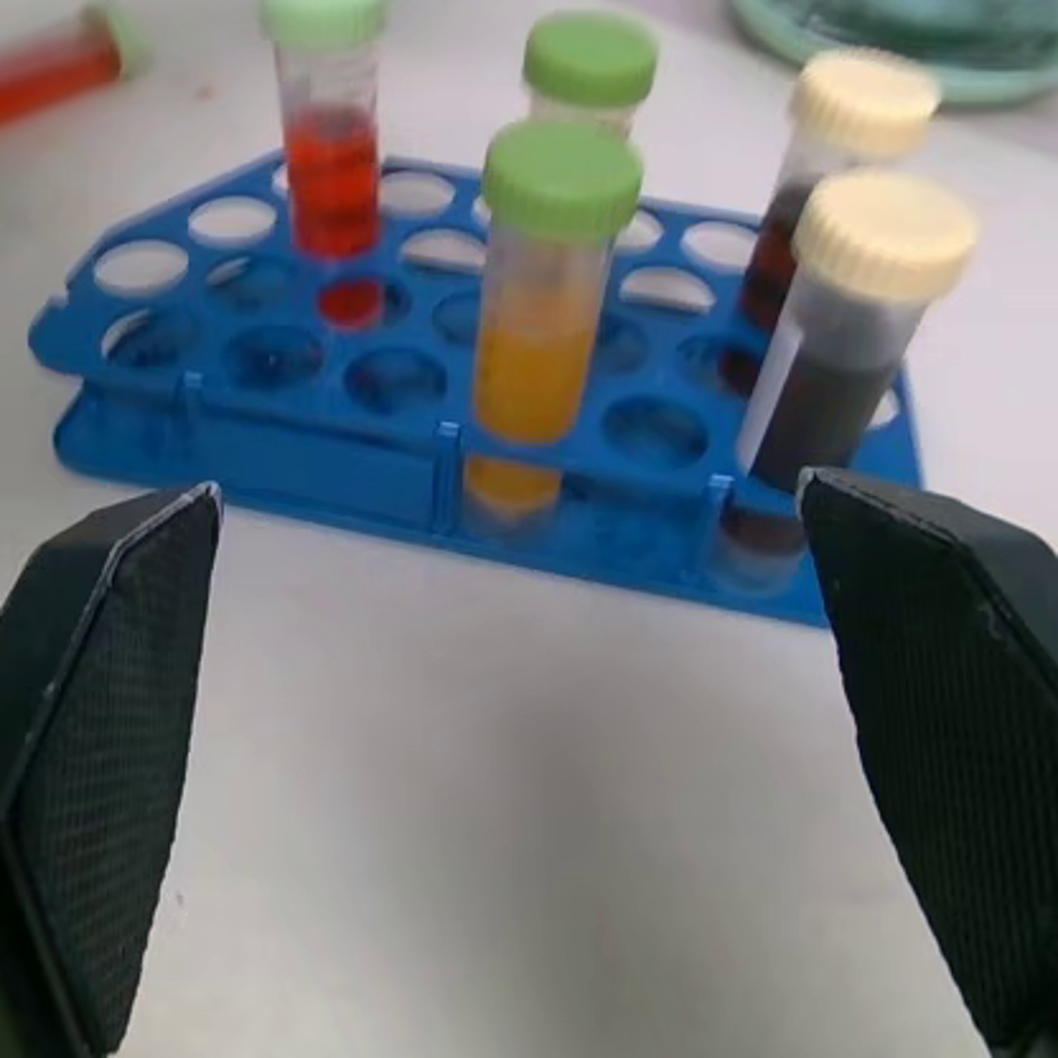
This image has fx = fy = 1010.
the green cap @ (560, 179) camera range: 8.2 inches
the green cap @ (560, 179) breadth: 1.3 inches
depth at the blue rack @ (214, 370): 10.5 inches
